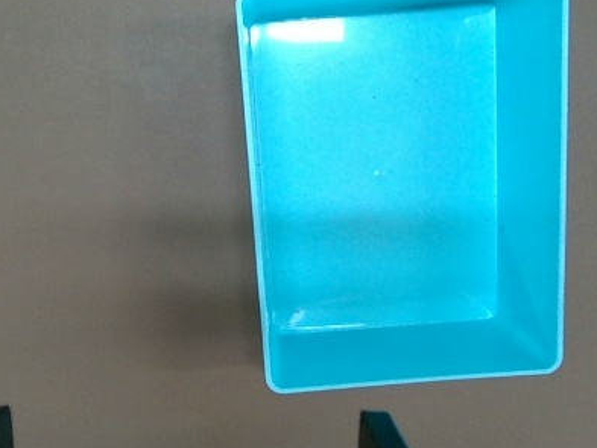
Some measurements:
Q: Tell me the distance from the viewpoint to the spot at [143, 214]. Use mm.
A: I'd say 539 mm.
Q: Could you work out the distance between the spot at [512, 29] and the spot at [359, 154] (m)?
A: Close to 0.164 m.
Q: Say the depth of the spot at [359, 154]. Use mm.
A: Maybe 552 mm.
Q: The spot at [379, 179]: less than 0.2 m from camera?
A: no
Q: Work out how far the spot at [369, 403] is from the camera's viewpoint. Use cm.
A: I'd estimate 59.8 cm.
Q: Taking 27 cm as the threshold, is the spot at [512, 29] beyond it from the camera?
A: yes
